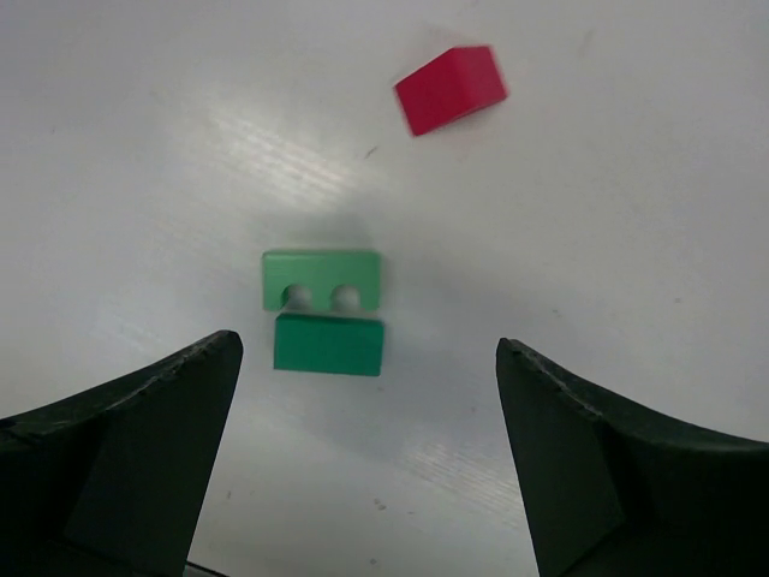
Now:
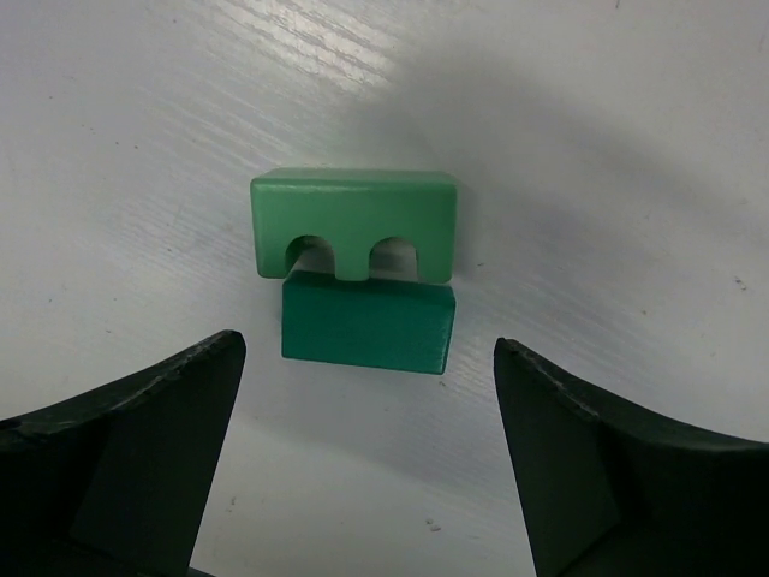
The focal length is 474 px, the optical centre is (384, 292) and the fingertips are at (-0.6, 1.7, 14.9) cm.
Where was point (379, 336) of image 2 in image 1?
[337, 349]
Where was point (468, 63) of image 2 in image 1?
[383, 190]
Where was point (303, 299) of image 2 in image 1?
[289, 327]
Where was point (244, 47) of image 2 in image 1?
[255, 180]
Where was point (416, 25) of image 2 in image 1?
[354, 170]
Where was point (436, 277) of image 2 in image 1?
[369, 305]
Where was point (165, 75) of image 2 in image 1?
[206, 195]
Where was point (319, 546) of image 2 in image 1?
[294, 529]
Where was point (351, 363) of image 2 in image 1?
[319, 368]
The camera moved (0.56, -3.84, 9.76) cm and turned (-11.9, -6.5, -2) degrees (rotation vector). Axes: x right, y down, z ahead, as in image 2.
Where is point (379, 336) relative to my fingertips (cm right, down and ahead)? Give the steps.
Same point in image 1: (337, 349)
Lens distortion: small
Without the rotation = (337, 349) rotated by (11.9, 6.5, 2) degrees = (391, 249)
Shift in y = 249 − 336 = -87 px
Pixels from centre = 249 − 292 = -43 px
Depth = (focal length × move down − pixels from centre × move ahead) ÷ shift = (474 × (-3.84) − (-43) × 9.76) ÷ (-87) = (-1820.16 − (-419.68)) ÷ (-87) = -1400.48 ÷ (-87) = 16.1 cm
Right of the camera = (x − centre x) × depth ÷ focal length = (379 − 384) × 16.1 ÷ 474 = -0.2 cm
Down from the camera = (y − centre y) × depth ÷ focal length = (336 − 292) × 16.1 ÷ 474 = 1.5 cm
From the fingertips = (right, down, depth) − fingertips = (-0.2, 1.5, 16.1) − (-0.6, 1.7, 14.9) = (0.4, -0.2, 1.2) cm
Would the fingertips close on that exact spot? maybe
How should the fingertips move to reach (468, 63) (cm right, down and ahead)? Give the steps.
Same point in image 1: (383, 190)
Lens distortion: small
Without the rotation = (383, 190) rotated by (11.9, 6.5, 2) degrees = (445, 80)
Shift in x = 445 − 468 = -23 px
Pixels from centre = 445 − 384 = 61 px
Depth = (focal length × move right − pixels from centre × move ahead) ÷ shift = (474 × 0.56 − 61 × 9.76) ÷ (-23) = (265.44 − 595.36) ÷ (-23) = -329.92 ÷ (-23) = 14.3 cm
Right of the camera = (x − centre x) × depth ÷ focal length = (468 − 384) × 14.3 ÷ 474 = 2.5 cm
Down from the camera = (y − centre y) × depth ÷ focal length = (63 − 292) × 14.3 ÷ 474 = -6.9 cm
From the fingertips = (right, down, depth) − fingertips = (2.5, -6.9, 14.3) − (-0.6, 1.7, 14.9) = (3.1, -8.6, -0.6) cm
Would the fingertips close on that exact spot? no
